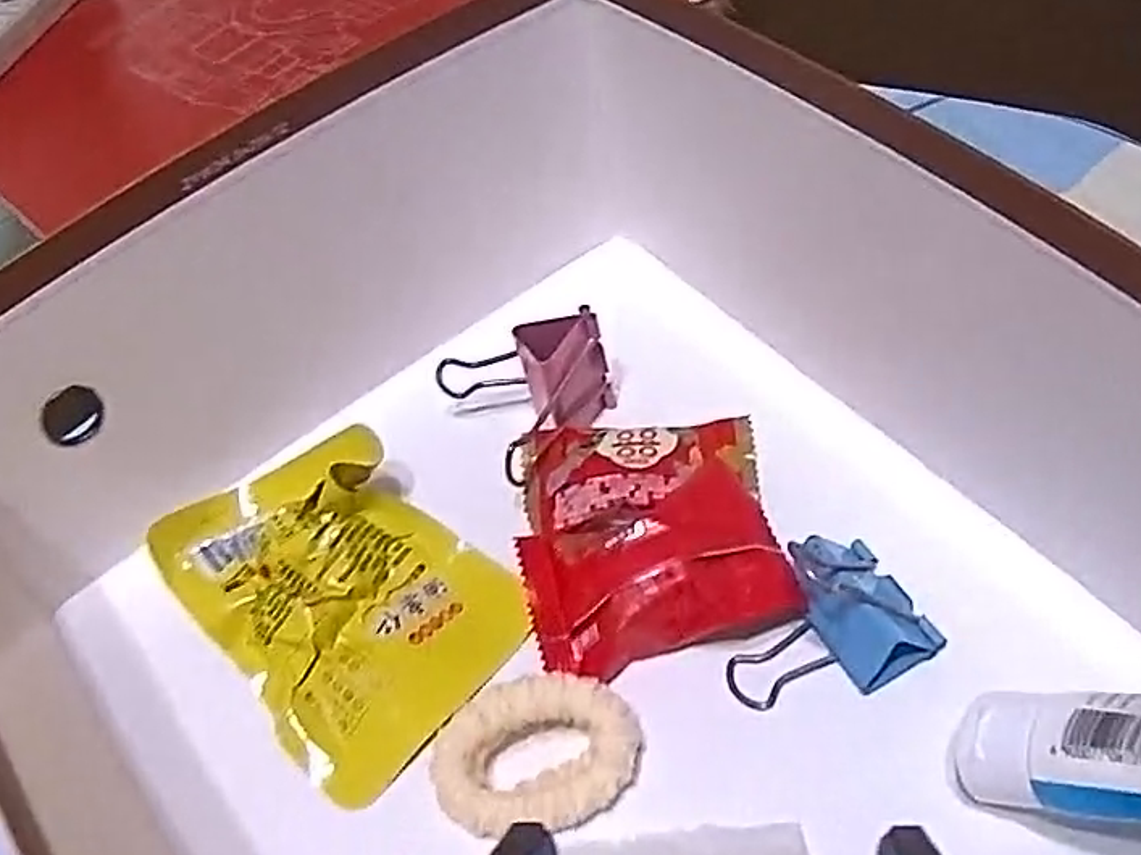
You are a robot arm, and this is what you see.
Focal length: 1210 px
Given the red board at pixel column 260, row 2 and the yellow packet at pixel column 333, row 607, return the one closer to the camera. The yellow packet
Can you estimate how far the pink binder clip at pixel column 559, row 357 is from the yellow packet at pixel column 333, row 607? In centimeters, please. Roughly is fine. 10 cm
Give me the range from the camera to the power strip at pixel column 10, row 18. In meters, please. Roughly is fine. 0.74 m
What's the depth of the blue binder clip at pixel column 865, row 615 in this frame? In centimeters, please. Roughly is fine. 31 cm
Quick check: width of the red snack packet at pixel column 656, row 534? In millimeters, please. 69 mm
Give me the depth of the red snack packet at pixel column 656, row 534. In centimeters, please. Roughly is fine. 32 cm
